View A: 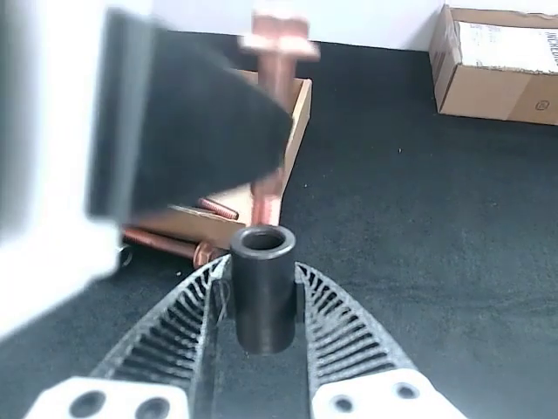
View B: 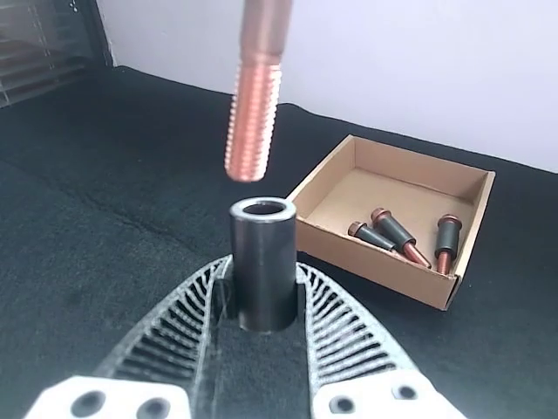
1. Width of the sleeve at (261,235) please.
19 mm, roughly.
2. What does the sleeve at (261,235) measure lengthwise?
42 mm.
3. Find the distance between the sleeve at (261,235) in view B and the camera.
The camera is 112 mm from the sleeve at (261,235) in view B.
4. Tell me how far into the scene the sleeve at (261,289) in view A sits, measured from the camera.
The depth is 115 mm.
